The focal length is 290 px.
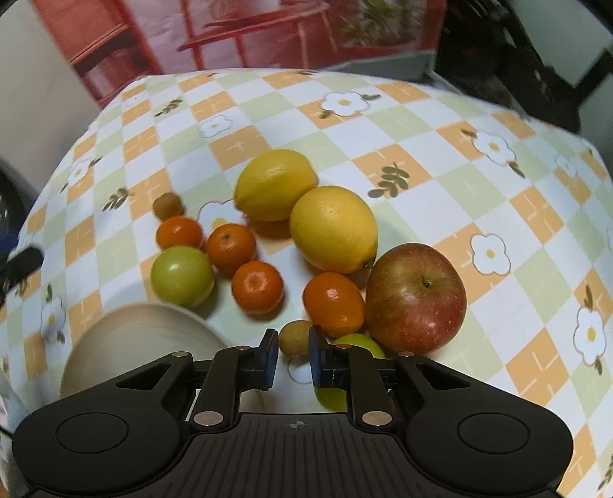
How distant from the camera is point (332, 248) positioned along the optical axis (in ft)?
0.574

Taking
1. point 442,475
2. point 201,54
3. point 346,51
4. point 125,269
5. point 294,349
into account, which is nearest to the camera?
point 442,475

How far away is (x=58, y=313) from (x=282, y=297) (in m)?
0.263

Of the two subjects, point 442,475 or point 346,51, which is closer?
point 442,475

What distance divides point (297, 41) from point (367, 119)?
67.1cm

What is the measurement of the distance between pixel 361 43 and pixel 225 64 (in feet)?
1.551

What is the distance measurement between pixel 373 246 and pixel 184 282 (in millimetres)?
129

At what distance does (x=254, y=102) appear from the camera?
31.8 centimetres

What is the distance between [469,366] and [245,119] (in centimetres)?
33.6

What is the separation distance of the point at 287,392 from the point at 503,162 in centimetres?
30.7

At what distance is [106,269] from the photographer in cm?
25.0

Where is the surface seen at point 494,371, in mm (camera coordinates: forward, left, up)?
(162, -147, -76)

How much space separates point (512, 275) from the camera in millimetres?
186

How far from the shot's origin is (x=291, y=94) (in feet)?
1.035

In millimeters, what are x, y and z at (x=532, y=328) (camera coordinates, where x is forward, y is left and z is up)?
(166, -192, -48)

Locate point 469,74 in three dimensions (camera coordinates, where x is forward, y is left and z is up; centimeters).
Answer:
(81.8, -73.6, 81.4)

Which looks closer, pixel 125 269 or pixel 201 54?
pixel 125 269

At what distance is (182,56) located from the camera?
0.591m

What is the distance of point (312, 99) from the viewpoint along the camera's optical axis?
305mm

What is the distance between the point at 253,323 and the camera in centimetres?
20.8

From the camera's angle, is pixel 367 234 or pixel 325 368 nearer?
pixel 325 368

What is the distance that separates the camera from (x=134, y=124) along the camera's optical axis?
353mm

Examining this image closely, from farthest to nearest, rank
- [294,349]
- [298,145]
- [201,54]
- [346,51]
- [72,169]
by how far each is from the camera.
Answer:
[346,51] > [201,54] > [72,169] > [298,145] > [294,349]
